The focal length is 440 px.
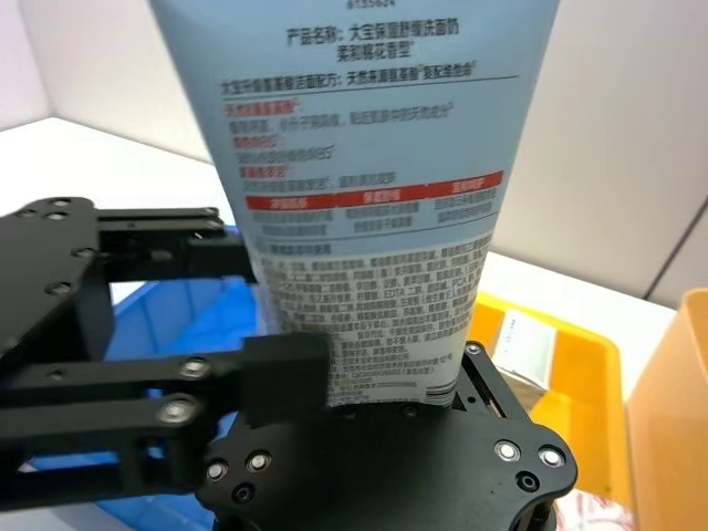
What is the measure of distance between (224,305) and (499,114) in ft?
1.26

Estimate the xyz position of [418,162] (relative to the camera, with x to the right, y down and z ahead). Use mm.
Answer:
(12, -19, 80)

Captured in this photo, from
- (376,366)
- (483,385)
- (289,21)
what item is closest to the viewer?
(289,21)

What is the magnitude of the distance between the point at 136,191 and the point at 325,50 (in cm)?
57.9

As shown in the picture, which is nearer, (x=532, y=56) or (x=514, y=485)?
(x=532, y=56)

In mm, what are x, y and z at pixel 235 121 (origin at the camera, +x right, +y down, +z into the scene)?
(-21, -25, 74)

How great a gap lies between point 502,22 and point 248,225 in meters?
0.06

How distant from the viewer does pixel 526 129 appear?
0.43 metres

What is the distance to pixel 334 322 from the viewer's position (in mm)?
103

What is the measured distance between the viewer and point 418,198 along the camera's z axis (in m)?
0.09

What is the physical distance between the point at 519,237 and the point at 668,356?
20.9cm

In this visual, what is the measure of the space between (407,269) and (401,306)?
0.01 m

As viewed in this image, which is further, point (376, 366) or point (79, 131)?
point (79, 131)

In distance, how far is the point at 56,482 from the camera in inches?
3.20

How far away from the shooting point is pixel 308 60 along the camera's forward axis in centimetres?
6.8

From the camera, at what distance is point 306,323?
103 mm

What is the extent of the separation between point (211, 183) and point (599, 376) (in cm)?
52.0

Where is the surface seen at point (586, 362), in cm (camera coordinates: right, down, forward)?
(18.1, 7.7, 33.8)

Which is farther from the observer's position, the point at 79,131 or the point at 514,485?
the point at 79,131

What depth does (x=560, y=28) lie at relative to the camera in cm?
37.0

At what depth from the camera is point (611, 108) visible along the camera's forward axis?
384 millimetres

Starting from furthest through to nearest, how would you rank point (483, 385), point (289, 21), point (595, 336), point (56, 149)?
point (56, 149) > point (595, 336) > point (483, 385) > point (289, 21)

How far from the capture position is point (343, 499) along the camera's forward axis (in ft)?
0.32
